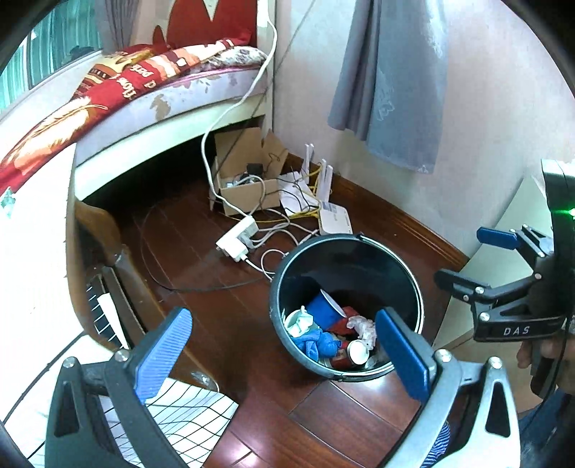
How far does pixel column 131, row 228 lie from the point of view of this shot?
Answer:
72.0cm
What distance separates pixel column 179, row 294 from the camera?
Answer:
55.7cm
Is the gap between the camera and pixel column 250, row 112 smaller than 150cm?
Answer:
Yep
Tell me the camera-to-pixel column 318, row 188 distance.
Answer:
74.5cm
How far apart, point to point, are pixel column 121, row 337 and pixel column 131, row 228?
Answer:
49.5cm
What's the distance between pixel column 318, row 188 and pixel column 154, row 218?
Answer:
63.6cm
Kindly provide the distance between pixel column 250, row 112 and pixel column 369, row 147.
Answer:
50.8cm
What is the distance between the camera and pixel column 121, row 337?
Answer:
37.5cm
